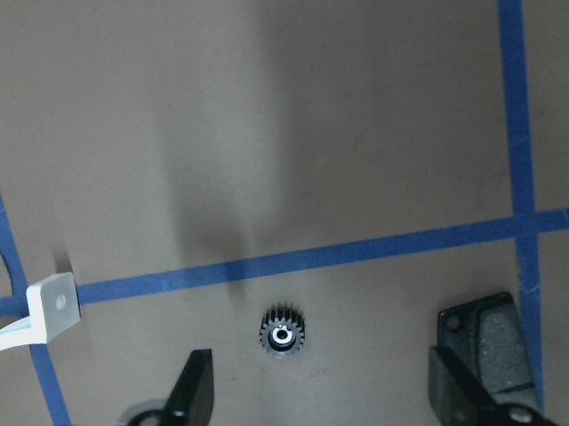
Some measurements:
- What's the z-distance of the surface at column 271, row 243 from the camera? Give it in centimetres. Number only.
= 19.4
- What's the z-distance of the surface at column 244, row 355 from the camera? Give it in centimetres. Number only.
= 20.5
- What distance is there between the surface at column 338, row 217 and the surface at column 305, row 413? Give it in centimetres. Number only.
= 10.4
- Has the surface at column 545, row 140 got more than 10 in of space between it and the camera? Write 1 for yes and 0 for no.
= 0
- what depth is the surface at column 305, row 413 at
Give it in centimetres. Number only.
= 21.1
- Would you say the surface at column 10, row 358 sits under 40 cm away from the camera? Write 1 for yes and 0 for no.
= 1
